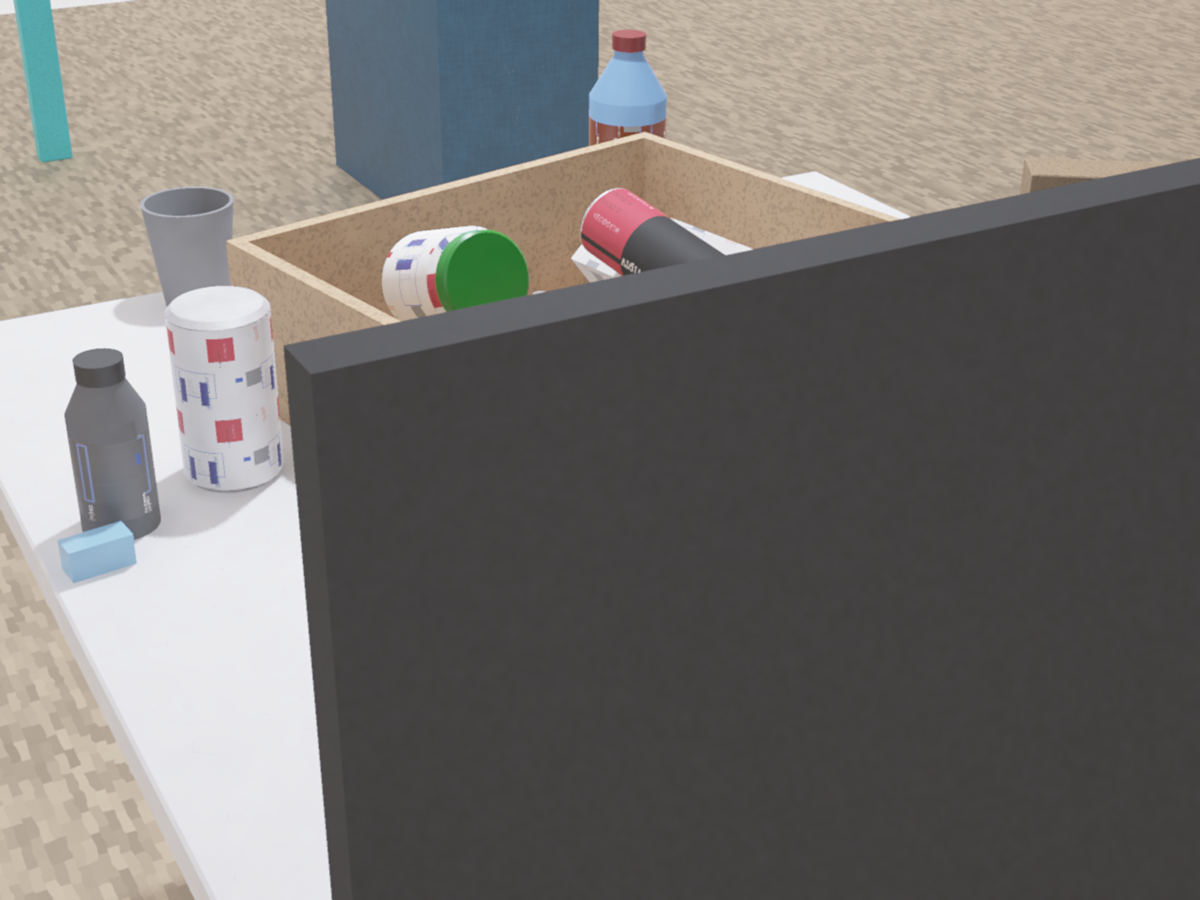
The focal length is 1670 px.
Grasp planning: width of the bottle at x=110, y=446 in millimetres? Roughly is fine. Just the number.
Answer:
48
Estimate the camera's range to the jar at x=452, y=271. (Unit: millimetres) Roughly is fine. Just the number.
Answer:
1117
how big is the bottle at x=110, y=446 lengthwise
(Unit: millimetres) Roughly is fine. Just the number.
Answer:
107
